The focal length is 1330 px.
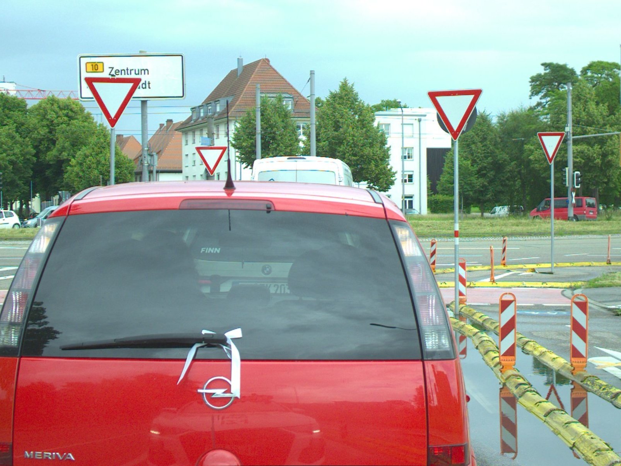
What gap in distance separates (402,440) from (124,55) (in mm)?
19766

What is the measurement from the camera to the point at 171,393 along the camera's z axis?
3.92m

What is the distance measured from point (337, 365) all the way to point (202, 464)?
49 centimetres

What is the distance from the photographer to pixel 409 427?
3.98 m

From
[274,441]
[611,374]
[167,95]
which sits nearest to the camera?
[274,441]

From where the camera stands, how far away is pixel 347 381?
398 cm

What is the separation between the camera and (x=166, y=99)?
23201mm

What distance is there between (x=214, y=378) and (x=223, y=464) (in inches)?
9.8

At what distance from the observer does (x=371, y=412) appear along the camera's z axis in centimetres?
397

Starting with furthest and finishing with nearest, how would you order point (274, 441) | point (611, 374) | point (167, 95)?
1. point (167, 95)
2. point (611, 374)
3. point (274, 441)

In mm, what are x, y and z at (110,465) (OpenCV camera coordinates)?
(-589, 680, 3926)

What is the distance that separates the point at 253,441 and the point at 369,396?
1.22ft

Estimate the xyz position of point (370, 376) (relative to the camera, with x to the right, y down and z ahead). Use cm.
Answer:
(18, 42, 394)

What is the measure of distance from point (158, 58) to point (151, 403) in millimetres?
19698

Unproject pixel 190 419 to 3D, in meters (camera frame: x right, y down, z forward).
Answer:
(-0.35, 0.54, 3.87)

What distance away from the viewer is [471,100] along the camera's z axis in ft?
62.7

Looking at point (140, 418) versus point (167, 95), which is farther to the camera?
point (167, 95)

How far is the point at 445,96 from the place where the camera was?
19236 millimetres

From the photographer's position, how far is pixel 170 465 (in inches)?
154

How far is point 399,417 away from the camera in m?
3.99

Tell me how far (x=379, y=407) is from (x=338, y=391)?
5.1 inches
